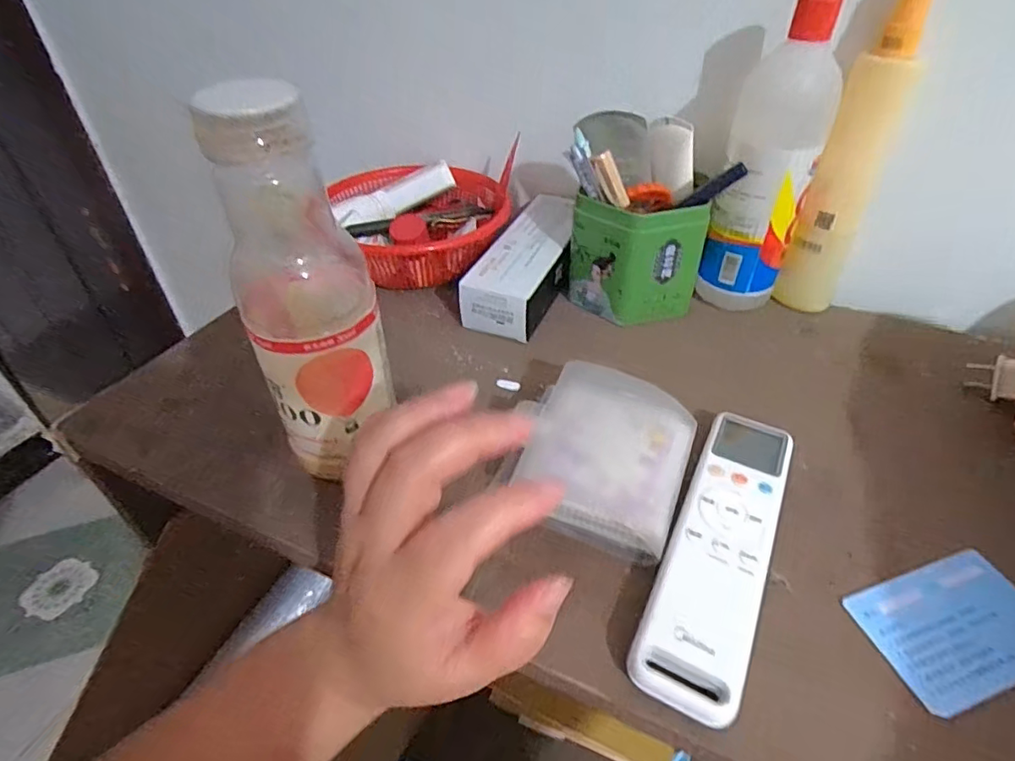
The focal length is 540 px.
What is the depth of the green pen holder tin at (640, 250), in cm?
41.3
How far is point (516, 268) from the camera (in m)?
0.42
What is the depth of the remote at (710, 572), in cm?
27.6
